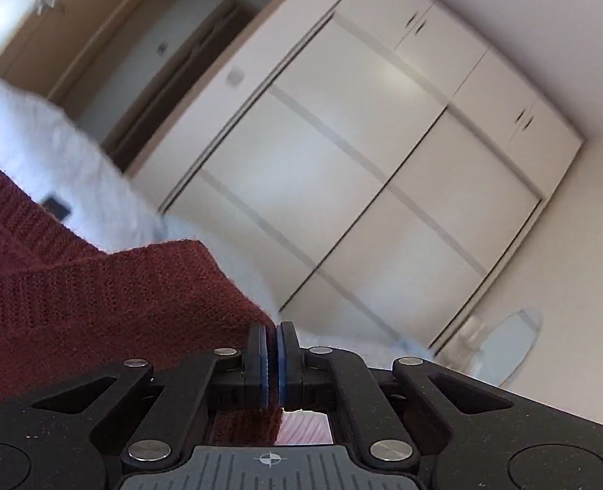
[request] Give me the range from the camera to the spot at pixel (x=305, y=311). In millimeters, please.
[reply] It's about 2214 millimeters away.
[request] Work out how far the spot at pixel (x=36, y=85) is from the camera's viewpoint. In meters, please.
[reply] I'd say 1.888 meters.
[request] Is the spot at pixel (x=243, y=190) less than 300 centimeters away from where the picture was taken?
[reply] Yes.
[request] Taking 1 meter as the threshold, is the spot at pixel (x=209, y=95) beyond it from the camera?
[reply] Yes.
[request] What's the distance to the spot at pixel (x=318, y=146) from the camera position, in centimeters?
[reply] Close to 223.4 centimeters.
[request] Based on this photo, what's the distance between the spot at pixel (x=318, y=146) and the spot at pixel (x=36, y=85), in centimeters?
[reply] Somewhere around 169.4 centimeters.
